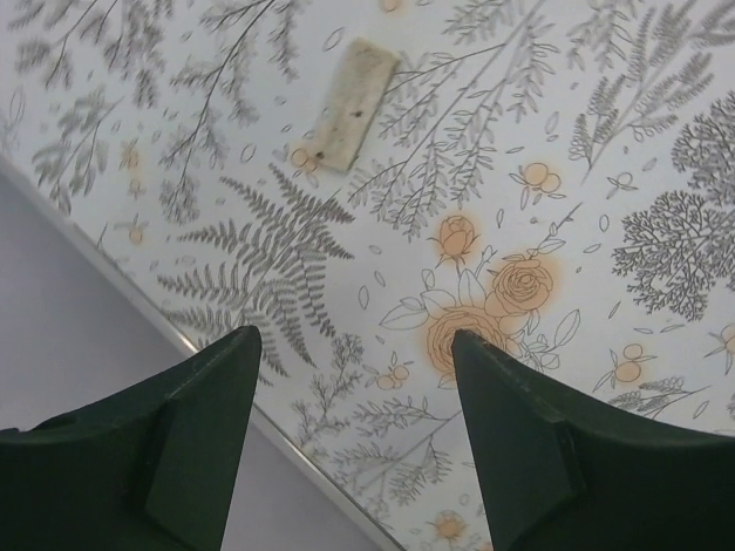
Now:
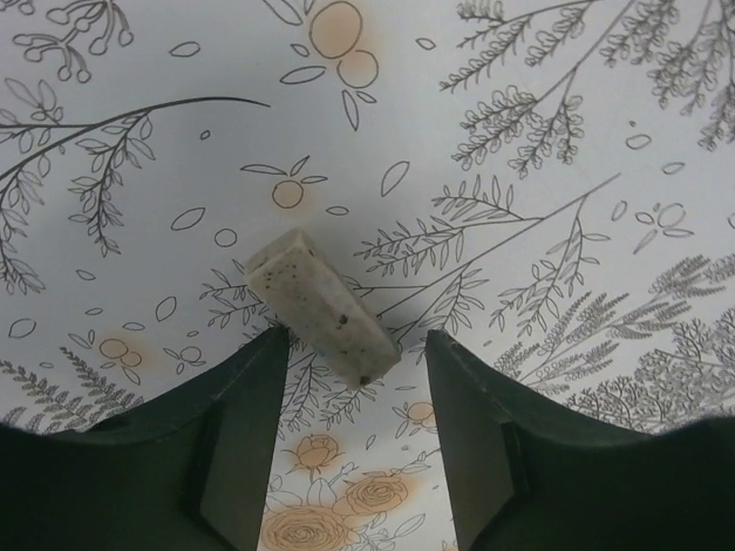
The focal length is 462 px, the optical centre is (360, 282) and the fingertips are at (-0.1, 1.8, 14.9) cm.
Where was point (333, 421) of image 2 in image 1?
[463, 198]
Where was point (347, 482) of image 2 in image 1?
[491, 271]
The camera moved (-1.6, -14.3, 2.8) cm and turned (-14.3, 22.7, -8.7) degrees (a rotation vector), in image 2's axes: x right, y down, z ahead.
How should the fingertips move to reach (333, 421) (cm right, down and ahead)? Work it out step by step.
Same point in image 1: (463, 198)
Lens distortion: small
Without the rotation = (463, 198) rotated by (14.3, -22.7, 8.7) degrees = (300, 76)
Disparity in y = 76 − 421 = -345 px
Pixels from centre = 76 − 282 = -206 px
Depth = (focal length × move down − pixels from centre × move ahead) / disparity = (462 × (-14.3) − (-206) × 2.8) / (-345) = (-6606.6 − (-576.8)) / (-345) = -6029.8 / (-345) = 17.5 cm
Right of the camera = (x − centre x) × depth / focal length = (333 − 360) × 17.5 / 462 = -1.0 cm
Down from the camera = (y − centre y) × depth / focal length = (421 − 282) × 17.5 / 462 = 5.3 cm
From the fingertips = (right, down, depth) − fingertips = (-1.0, 5.3, 17.5) − (-0.1, 1.8, 14.9) = (-0.9, 3.5, 2.6) cm
Between the fingers? no
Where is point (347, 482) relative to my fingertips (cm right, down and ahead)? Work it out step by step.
Same point in image 1: (491, 271)
Lens distortion: small
Without the rotation = (491, 271) rotated by (14.3, -22.7, 8.7) degrees = (314, 160)
Disparity in y = 160 − 482 = -322 px
Pixels from centre = 160 − 282 = -122 px
Depth = (focal length × move down − pixels from centre × move ahead) / disparity = (462 × (-14.3) − (-122) × 2.8) / (-322) = (-6606.6 − (-341.6)) / (-322) = -6265 / (-322) = 19.5 cm
Right of the camera = (x − centre x) × depth / focal length = (347 − 360) × 19.5 / 462 = -0.5 cm
Down from the camera = (y − centre y) × depth / focal length = (482 − 282) × 19.5 / 462 = 8.4 cm
From the fingertips = (right, down, depth) − fingertips = (-0.5, 8.4, 19.5) − (-0.1, 1.8, 14.9) = (-0.4, 6.6, 4.6) cm
Between the fingers? no
